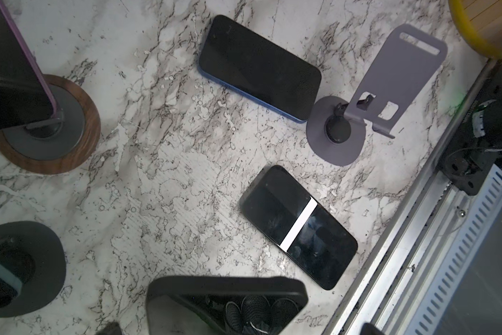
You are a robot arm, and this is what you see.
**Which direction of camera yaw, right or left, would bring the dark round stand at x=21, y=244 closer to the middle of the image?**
Left.

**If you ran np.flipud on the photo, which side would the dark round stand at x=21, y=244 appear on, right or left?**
Left.

